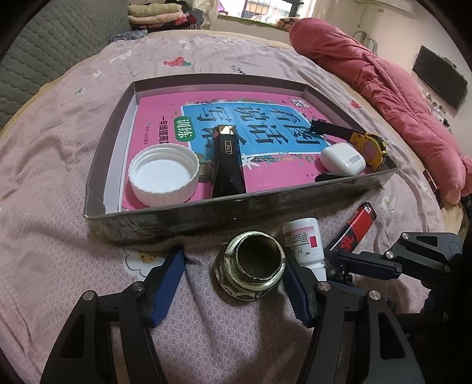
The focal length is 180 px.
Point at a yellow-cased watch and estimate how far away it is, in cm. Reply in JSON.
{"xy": [370, 147], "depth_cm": 17.5}
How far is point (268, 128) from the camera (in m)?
0.193
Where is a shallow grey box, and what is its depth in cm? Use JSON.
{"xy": [183, 211], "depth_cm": 8.9}
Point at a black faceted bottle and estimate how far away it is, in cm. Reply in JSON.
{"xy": [228, 165], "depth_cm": 11.9}
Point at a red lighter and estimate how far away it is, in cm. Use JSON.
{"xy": [354, 227], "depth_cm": 14.0}
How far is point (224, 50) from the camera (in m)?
0.413
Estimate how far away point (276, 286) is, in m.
0.107
